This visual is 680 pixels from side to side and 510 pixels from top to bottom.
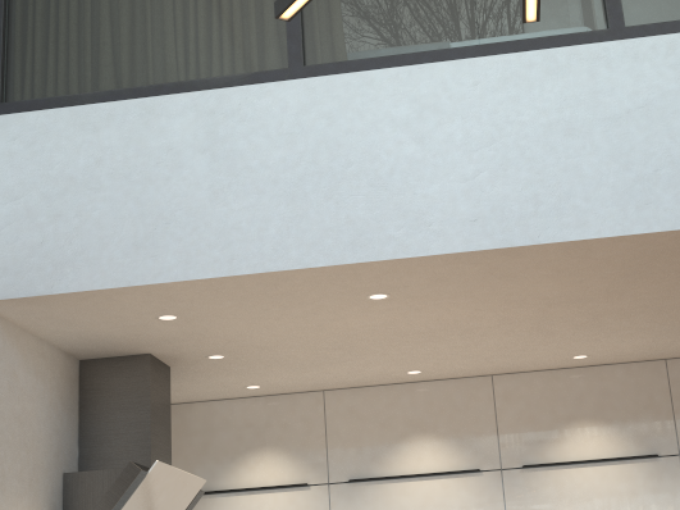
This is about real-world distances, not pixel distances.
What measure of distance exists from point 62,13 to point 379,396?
251 centimetres

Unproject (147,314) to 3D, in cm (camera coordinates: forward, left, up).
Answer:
(424, 71, -22)

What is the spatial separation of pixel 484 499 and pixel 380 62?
8.09 ft

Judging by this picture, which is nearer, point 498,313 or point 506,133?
point 506,133

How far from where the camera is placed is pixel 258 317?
437 centimetres

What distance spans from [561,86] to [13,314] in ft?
6.92

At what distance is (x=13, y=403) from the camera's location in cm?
417

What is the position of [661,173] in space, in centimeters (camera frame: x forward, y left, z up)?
(371, -106, 27)

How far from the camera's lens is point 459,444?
5619 mm

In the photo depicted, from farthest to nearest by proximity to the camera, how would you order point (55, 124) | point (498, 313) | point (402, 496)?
1. point (402, 496)
2. point (498, 313)
3. point (55, 124)

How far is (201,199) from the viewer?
3.94 meters

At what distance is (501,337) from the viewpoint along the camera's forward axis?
4.94 meters

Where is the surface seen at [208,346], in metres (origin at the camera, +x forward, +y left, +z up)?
(4.77, 0.55, -0.38)

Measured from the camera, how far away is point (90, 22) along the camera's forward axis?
168 inches

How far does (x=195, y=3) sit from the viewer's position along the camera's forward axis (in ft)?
13.9

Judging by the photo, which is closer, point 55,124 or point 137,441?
point 55,124

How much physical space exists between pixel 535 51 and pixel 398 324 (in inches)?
50.7

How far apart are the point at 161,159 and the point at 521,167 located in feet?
4.11

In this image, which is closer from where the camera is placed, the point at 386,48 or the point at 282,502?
the point at 386,48

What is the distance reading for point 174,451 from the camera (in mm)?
5834

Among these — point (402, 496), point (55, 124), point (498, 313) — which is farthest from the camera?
point (402, 496)

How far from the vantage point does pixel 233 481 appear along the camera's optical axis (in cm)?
574

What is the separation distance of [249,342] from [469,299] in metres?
1.00
